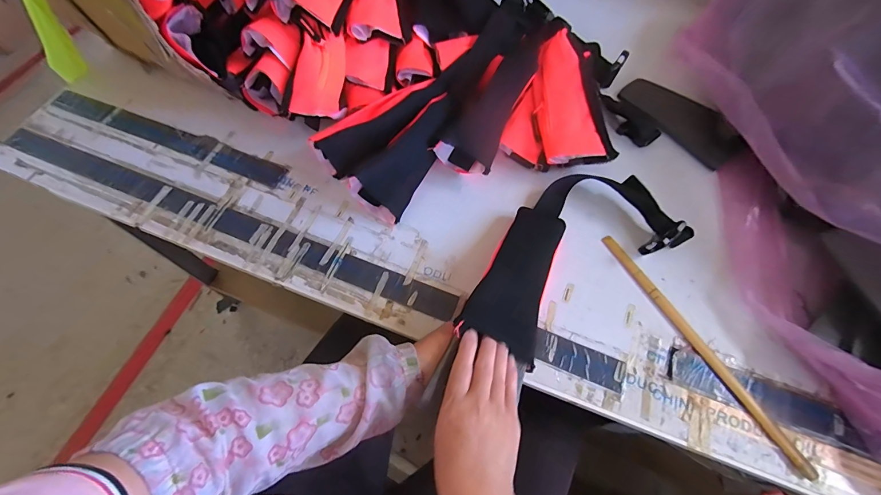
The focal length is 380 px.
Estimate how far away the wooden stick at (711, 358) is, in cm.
47.9
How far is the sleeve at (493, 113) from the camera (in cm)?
59.4
